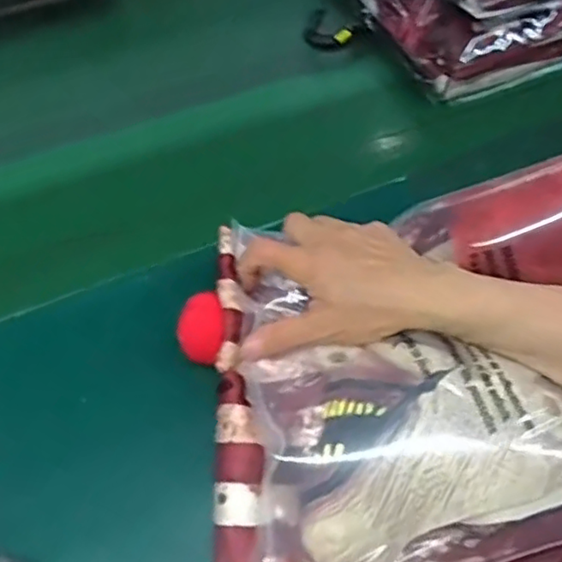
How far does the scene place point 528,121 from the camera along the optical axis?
600 millimetres

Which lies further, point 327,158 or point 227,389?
point 327,158

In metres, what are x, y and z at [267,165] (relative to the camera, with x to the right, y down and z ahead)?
(-0.013, -0.117, 0.662)

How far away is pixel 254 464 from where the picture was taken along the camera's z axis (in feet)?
1.437

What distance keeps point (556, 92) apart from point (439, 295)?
12.86 inches

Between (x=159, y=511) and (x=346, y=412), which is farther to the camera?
(x=159, y=511)

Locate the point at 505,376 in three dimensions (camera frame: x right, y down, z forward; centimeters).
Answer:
(14.6, 6.2, 42.8)

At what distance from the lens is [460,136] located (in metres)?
0.600

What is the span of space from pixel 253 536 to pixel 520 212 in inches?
11.32

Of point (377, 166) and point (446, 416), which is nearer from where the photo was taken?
point (446, 416)

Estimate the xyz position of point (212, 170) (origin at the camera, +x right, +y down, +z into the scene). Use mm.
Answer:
(-69, -114, 670)

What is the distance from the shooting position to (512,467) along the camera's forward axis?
1.334 feet

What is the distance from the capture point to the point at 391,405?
442 millimetres

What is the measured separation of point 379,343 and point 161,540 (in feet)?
0.706

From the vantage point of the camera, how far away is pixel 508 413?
410 millimetres

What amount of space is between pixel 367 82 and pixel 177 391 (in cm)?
37.2

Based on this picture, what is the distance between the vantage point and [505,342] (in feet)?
1.443

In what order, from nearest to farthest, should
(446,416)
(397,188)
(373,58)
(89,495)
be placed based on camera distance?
(446,416) < (89,495) < (397,188) < (373,58)

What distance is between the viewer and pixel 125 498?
513mm

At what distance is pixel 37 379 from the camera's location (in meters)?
0.529

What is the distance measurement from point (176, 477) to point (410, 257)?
0.811 ft

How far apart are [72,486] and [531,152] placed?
18.58 inches

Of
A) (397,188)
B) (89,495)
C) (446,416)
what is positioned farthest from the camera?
(397,188)
